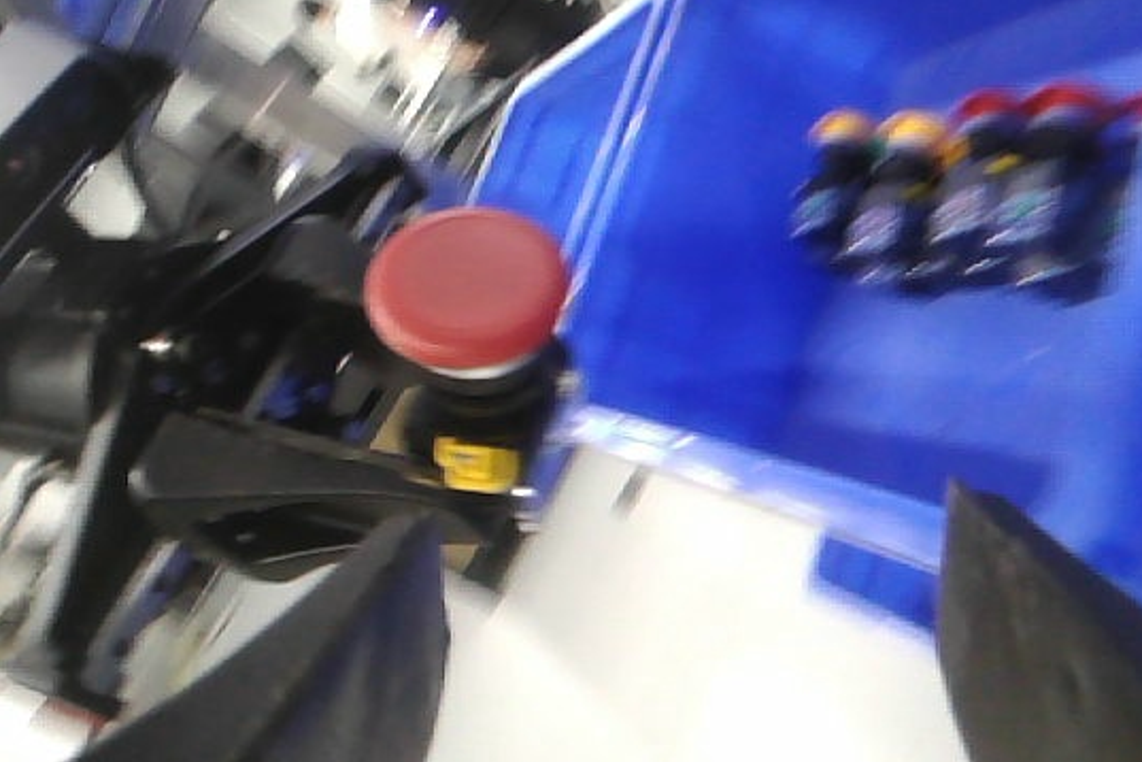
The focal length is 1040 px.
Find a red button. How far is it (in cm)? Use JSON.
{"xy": [466, 288], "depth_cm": 19.8}
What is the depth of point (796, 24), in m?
0.675
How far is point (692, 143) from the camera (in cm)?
64.7
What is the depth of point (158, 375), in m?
0.250
